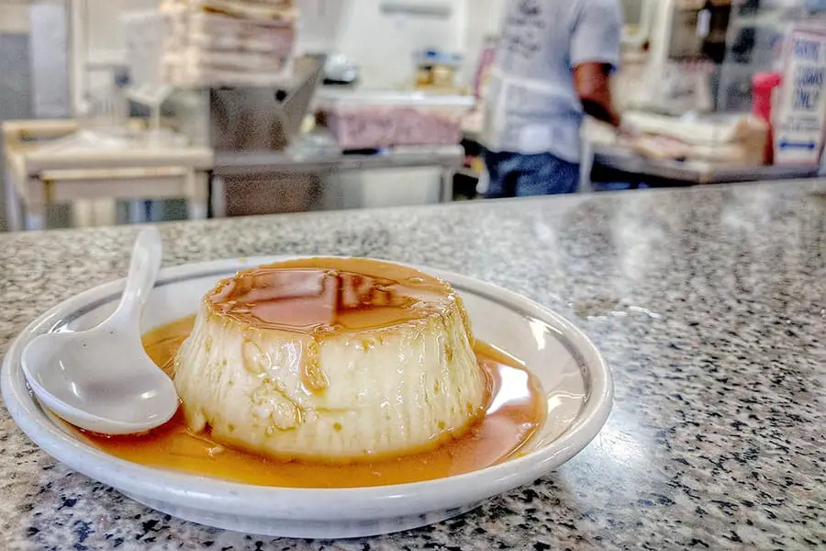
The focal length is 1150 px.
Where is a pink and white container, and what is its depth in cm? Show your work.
Location: (394, 118)
Endpoints: (328, 117), (460, 118)
Span in pixels = √((460 − 328)² + (118 − 117)²) = 132 px
Physical span ≈ 40.0 cm
Depth = focal length × physical span ÷ span in pixels = 1150 × 40.0 ÷ 132 = 348.5 cm
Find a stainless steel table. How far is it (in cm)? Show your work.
Location: (335, 165)
Endpoints: (214, 169), (463, 158)
Span in pixels = √((463 − 214)² + (169 − 158)²) = 249 px
Physical span ≈ 72.8 cm
Depth = focal length × physical span ÷ span in pixels = 1150 × 72.8 ÷ 249 = 336.2 cm
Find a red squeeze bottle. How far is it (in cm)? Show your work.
Location: (765, 106)
Endpoints: (764, 72), (768, 163)
Span in pixels = √((768 − 764)² + (163 − 72)²) = 91 px
Physical span ≈ 27.5 cm
Depth = focal length × physical span ÷ span in pixels = 1150 × 27.5 ÷ 91 = 347.5 cm
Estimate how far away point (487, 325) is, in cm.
141.4
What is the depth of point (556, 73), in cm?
298.4
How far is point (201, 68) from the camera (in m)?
3.08
